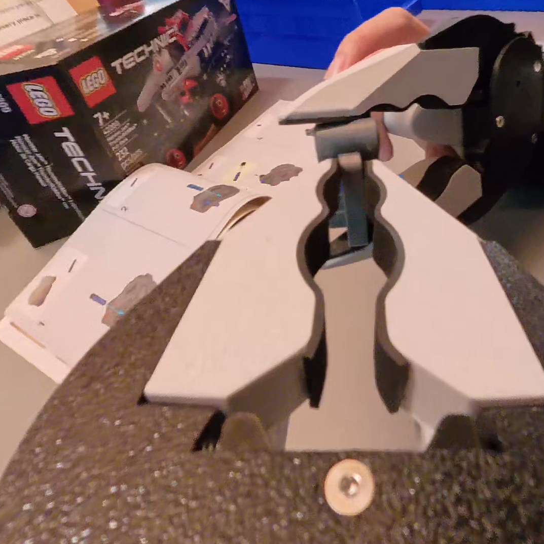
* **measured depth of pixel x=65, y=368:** 30.0 cm
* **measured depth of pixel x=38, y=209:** 37.7 cm
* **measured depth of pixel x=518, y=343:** 6.8 cm
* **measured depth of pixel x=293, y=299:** 8.4 cm
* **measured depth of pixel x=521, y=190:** 30.0 cm
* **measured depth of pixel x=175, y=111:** 40.8 cm
